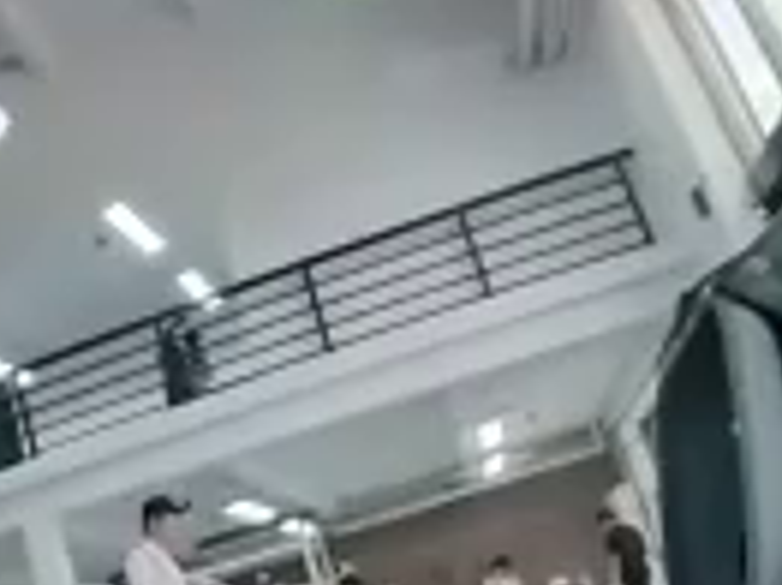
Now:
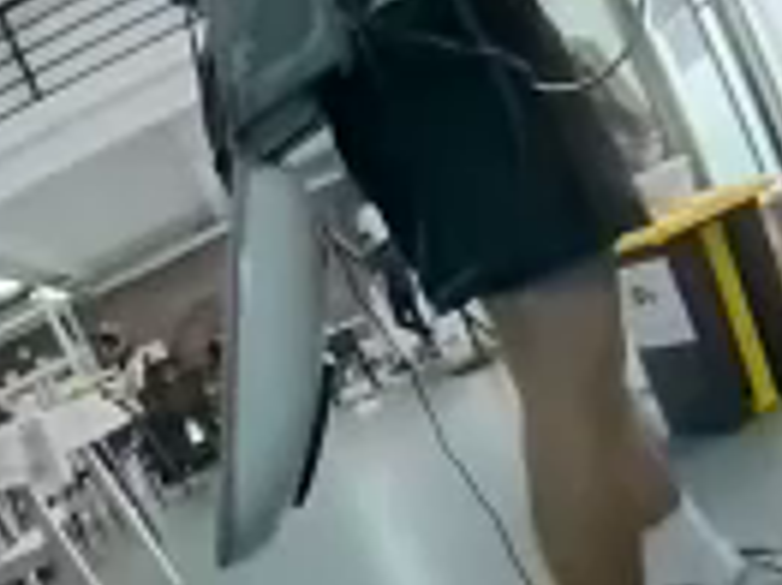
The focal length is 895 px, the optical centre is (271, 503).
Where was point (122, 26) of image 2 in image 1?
[413, 295]
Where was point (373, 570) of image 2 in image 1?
out of view
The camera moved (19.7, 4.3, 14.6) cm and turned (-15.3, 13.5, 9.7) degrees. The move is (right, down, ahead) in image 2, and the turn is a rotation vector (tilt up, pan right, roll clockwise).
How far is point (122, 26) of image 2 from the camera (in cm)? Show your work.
In image 1: (413, 295)
Lens distortion: too large to triangulate
Depth ≈ 596.7 cm
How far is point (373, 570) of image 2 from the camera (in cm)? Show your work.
In image 1: out of view, so can't triangulate
Depth ≈ 246.9 cm
